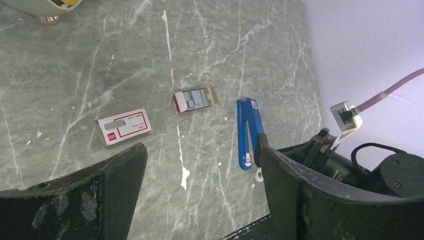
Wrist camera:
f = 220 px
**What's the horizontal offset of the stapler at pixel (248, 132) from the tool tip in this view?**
right by 3.3 inches

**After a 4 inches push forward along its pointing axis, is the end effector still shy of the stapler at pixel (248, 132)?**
yes

